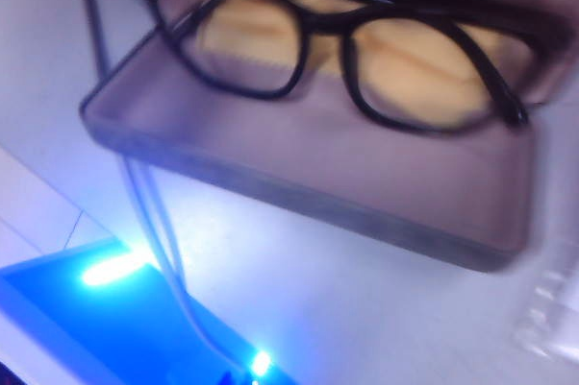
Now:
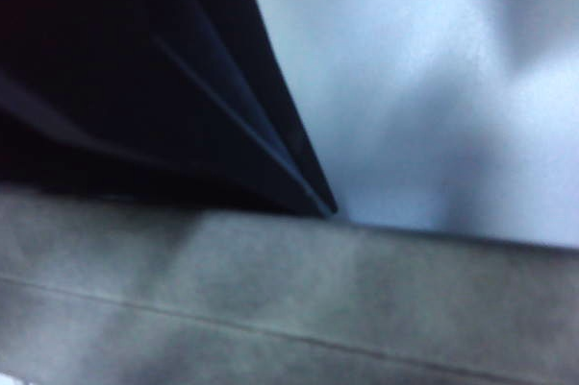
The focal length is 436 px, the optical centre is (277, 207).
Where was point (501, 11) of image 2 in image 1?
out of view
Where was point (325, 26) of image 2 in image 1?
out of view
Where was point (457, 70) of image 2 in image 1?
out of view
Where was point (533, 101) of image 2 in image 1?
out of view
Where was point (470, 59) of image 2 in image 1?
out of view
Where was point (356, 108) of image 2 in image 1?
out of view
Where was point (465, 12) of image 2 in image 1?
out of view
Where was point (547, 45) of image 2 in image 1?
out of view
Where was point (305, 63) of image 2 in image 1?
out of view
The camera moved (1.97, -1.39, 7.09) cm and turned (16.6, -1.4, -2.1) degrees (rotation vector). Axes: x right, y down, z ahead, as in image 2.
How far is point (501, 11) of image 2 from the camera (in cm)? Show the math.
In image 1: out of view, so can't triangulate
Estimated depth: about 11.6 cm
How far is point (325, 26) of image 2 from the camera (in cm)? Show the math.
In image 1: out of view, so can't triangulate
Estimated depth: about 13.2 cm
